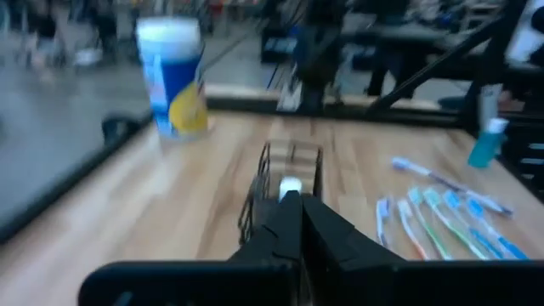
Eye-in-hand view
- What is the length of the small blue bottle near (490, 140) at its widest or tallest, whichever is longer? In cm, please. No need to be exact. Just the number.
= 9
- How far away from the viewer does the small blue bottle near (490, 140) sit? In cm, please. No need to be exact. Just the number.
= 49
- Depth of the white cap near (497, 123) from the viewer? In cm, please. No need to be exact. Just the number.
= 47
- What distance separates the toothbrush near (401, 162) from the camera? In cm, please. No need to be exact. Just the number.
= 50
